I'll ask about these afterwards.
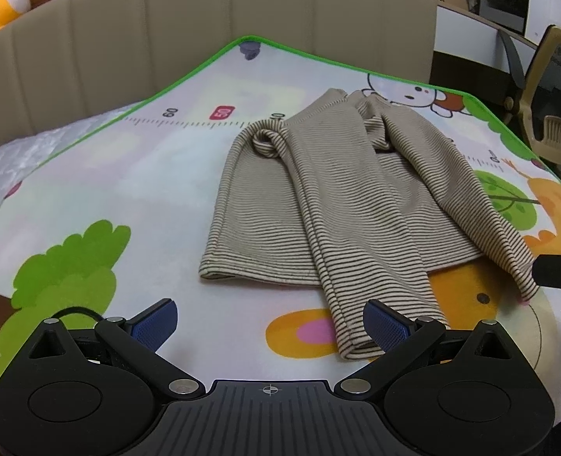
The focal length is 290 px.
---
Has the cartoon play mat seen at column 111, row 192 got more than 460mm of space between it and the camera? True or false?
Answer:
false
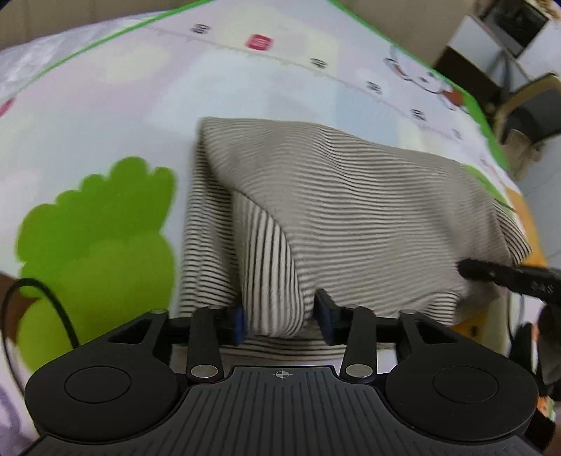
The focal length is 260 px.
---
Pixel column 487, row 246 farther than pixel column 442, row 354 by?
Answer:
Pixel column 487, row 246 sits 123mm further back.
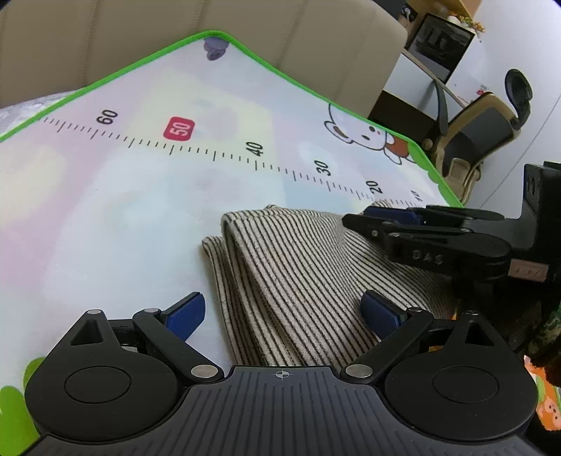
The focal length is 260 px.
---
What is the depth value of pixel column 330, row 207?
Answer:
Pixel column 330, row 207 sits about 296mm away.
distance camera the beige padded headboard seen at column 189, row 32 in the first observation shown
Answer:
Around 490mm.
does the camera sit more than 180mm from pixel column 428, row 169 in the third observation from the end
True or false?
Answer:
true
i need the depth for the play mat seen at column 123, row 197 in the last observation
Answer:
188mm from the camera.
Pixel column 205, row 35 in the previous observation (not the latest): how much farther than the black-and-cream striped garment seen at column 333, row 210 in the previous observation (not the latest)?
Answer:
It's 143mm farther away.
